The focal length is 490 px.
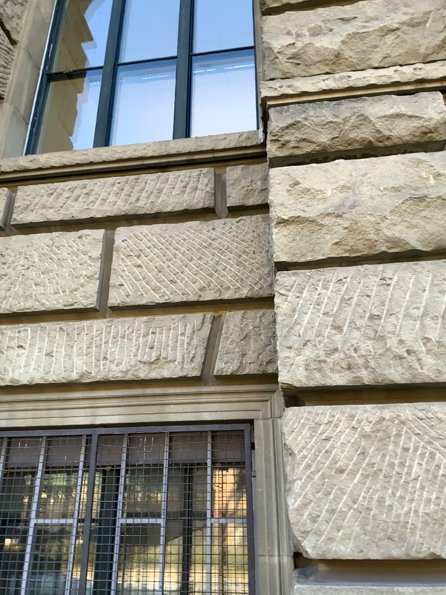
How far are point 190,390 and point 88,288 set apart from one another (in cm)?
72

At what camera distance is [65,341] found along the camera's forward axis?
7.48ft

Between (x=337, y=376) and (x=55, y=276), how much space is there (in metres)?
1.49

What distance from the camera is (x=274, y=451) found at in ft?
6.48

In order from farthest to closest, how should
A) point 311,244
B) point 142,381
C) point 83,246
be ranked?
1. point 83,246
2. point 142,381
3. point 311,244

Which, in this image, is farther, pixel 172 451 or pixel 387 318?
pixel 172 451

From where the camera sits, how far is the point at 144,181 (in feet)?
8.51

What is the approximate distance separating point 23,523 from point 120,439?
507 mm

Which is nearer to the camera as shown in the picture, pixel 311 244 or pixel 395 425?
pixel 395 425

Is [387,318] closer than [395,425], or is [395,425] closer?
[395,425]

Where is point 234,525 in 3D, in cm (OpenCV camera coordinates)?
(6, 105, 220)

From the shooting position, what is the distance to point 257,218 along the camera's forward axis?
95.1 inches

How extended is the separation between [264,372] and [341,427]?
57 centimetres

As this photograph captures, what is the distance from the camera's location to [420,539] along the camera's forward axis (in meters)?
1.41

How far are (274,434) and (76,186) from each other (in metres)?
1.65

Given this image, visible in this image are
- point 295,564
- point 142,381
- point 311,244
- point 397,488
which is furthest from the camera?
point 142,381

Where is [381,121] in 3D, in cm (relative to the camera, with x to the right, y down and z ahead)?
(66, -71, 205)

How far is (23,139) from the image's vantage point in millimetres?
3275

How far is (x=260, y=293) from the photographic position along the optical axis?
224cm

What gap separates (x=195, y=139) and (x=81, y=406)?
1499 mm

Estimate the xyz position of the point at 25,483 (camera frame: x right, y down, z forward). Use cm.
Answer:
(-90, 88, 225)

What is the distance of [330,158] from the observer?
6.95ft

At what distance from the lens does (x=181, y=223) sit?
8.07 ft
